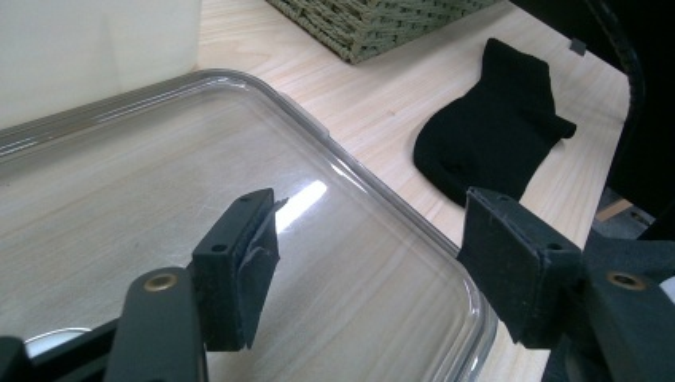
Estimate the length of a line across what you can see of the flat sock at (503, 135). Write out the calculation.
Physical size ≈ 7.8 cm
Endpoints: (457, 100), (540, 163)
Apparent size = √((540 − 457)² + (163 − 100)²) = 104 px
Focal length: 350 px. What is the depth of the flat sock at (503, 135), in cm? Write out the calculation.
Distance from the camera = focal length × physical size / apparent size = 350 × 7.8 / 104 = 26.2 cm
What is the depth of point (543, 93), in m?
0.325
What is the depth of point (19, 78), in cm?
13.4
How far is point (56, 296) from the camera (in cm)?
11.8
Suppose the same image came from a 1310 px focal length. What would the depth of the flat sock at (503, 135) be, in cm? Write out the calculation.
Distance from the camera = focal length × physical size / apparent size = 1310 × 7.8 / 104 = 98.2 cm
